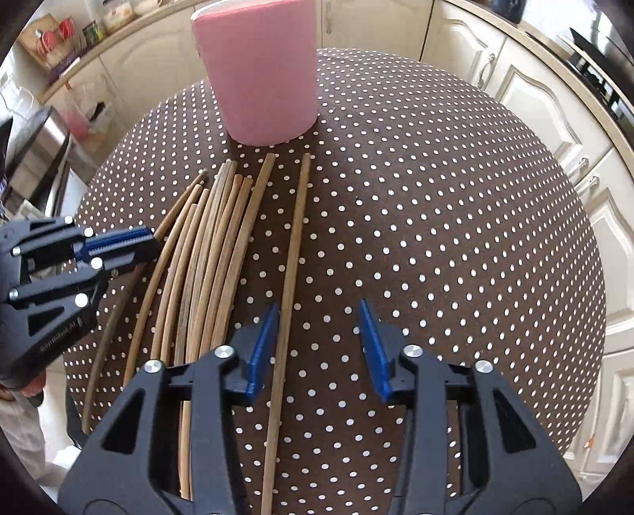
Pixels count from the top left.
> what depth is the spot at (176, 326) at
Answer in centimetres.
12.3 centimetres.
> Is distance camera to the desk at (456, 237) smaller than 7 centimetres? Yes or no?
No.
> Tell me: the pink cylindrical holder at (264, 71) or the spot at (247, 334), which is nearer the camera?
The spot at (247, 334).
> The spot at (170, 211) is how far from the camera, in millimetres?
147 millimetres.
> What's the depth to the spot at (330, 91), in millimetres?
198 millimetres.
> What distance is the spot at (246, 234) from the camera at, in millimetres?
136 millimetres.
